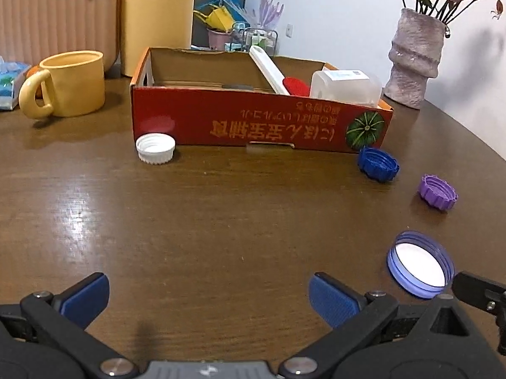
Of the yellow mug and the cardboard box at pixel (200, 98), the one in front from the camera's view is the cardboard box.
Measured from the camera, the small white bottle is 0.330 meters away.
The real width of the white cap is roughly 0.038 meters.
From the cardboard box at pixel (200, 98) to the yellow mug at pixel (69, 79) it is 0.192 meters.
